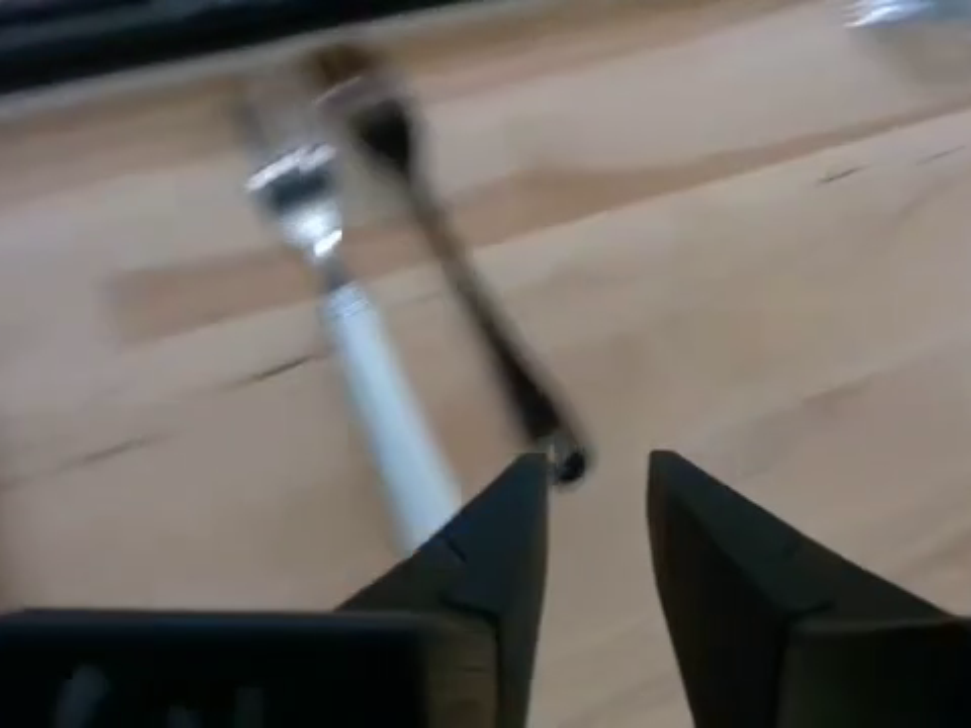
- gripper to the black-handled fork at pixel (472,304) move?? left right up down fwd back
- 0.035m left, then 0.001m up, then 0.118m forward.
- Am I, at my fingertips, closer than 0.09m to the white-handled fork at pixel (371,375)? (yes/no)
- No.
